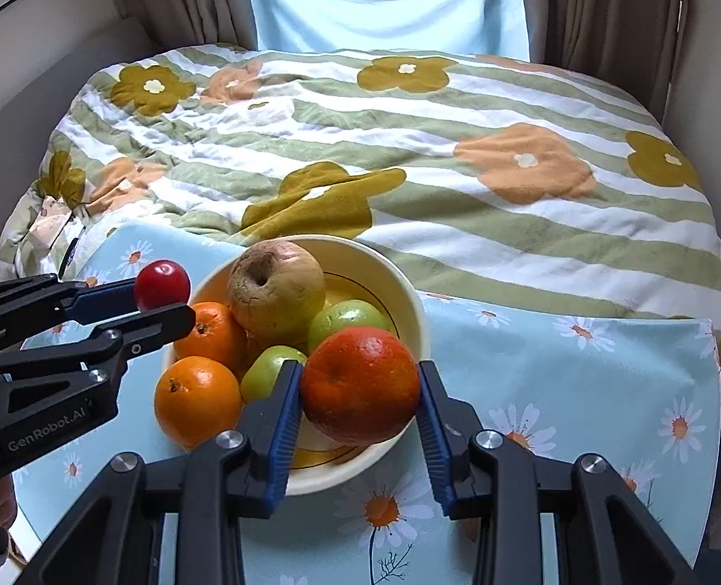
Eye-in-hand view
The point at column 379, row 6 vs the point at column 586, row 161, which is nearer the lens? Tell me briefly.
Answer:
The point at column 586, row 161.
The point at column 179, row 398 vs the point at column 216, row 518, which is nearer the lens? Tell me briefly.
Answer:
The point at column 216, row 518.
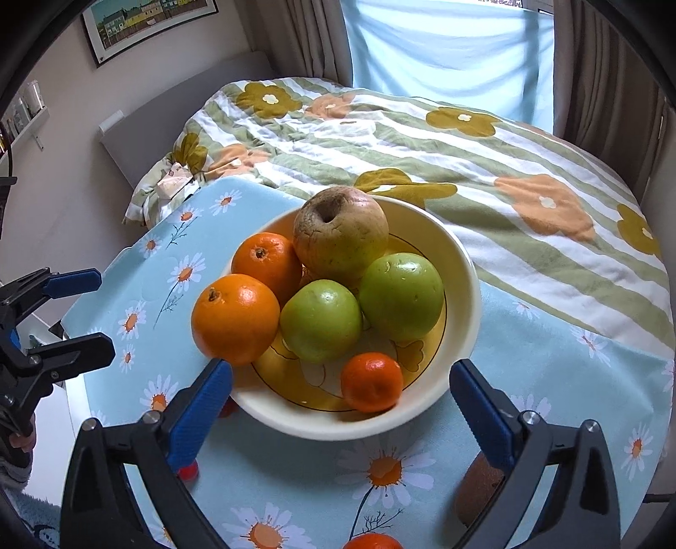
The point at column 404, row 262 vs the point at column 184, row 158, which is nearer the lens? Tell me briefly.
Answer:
The point at column 404, row 262.
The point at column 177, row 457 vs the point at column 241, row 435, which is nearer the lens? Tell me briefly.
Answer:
The point at column 177, row 457.
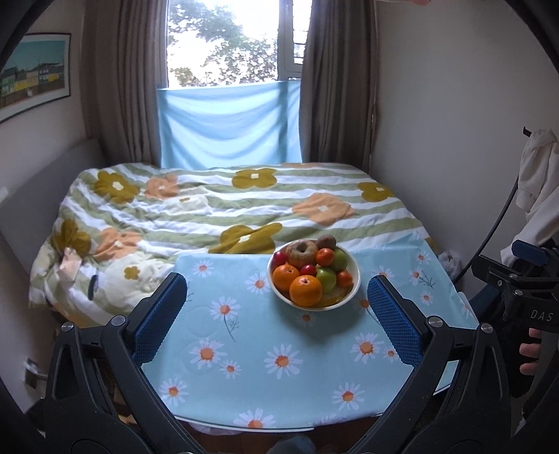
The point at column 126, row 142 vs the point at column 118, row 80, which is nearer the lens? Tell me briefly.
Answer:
The point at column 118, row 80.
